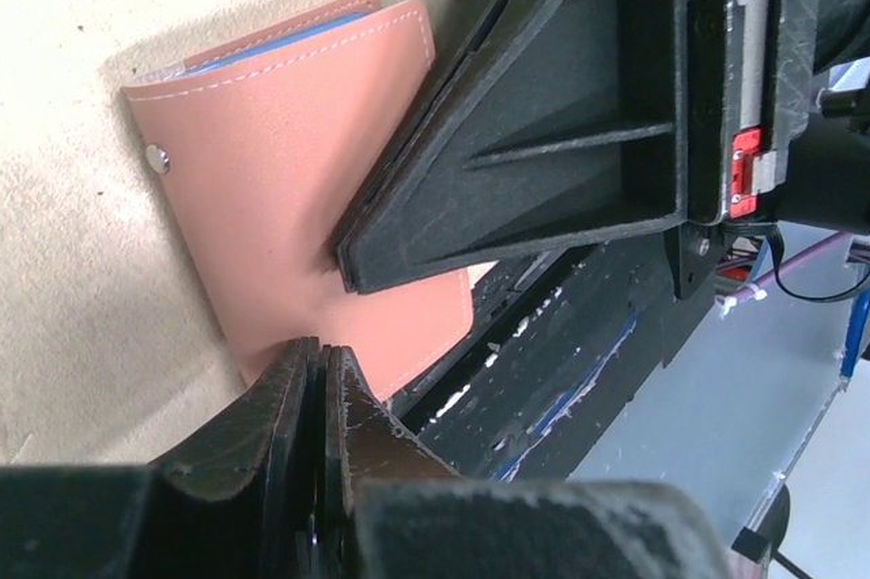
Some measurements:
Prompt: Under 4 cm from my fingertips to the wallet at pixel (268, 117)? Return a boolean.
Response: false

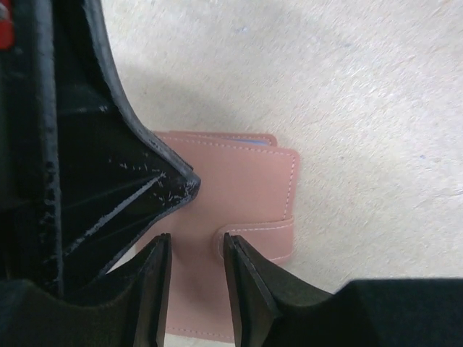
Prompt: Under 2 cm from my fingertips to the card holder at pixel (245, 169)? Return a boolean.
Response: false

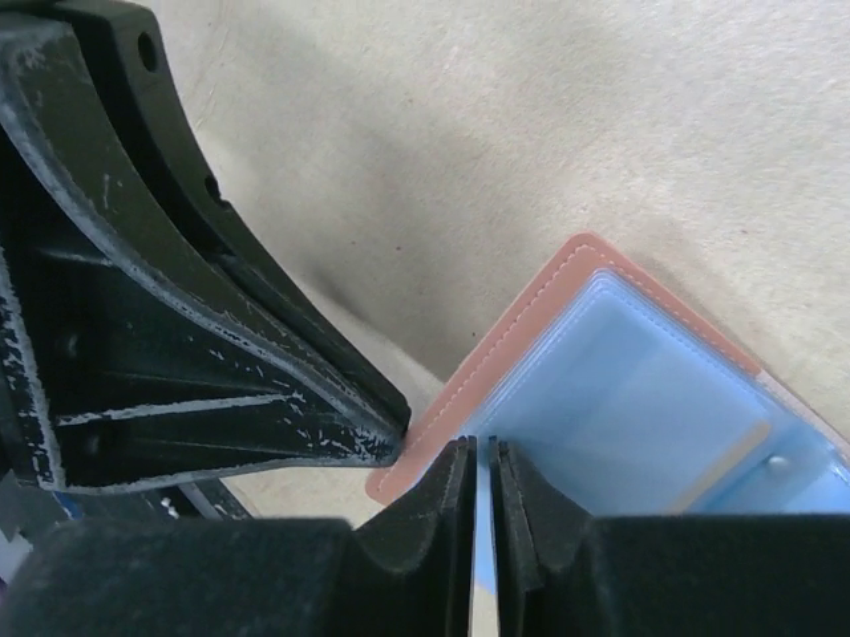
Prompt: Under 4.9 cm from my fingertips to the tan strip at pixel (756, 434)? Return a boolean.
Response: false

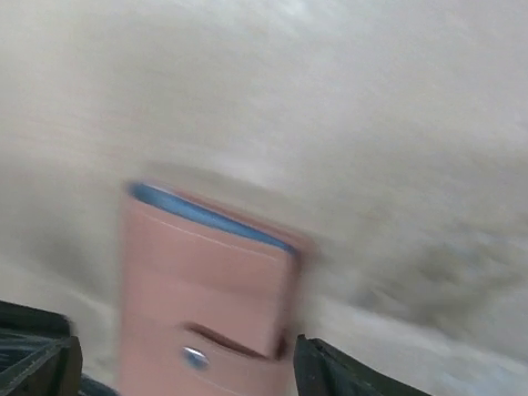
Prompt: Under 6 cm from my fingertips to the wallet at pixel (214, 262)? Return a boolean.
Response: true

